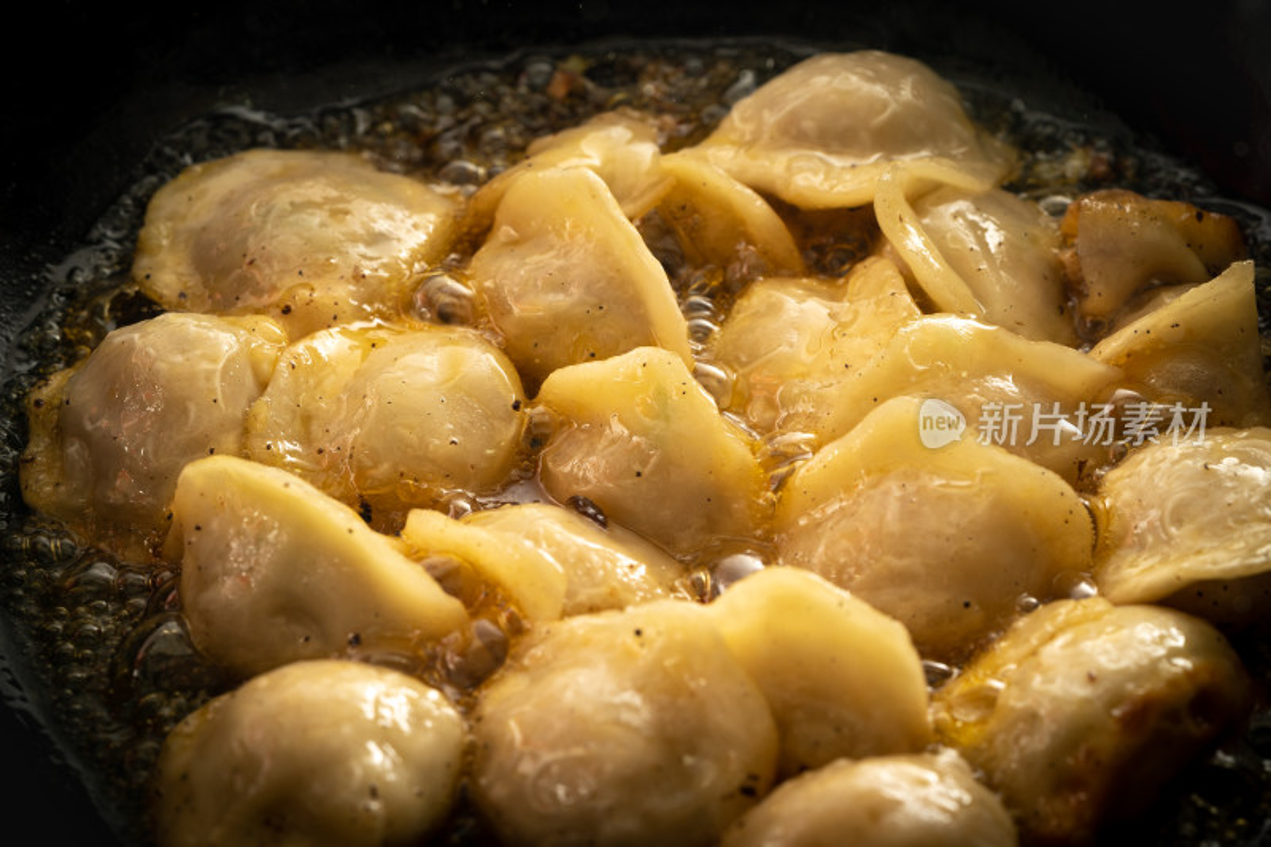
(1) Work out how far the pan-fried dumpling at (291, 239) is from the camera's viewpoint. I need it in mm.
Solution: 338
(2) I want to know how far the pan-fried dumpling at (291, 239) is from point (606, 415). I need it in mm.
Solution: 68
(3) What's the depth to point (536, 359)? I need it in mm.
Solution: 330
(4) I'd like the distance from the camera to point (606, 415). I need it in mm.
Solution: 311
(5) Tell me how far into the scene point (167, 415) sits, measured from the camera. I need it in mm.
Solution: 309
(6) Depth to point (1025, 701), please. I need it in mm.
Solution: 275
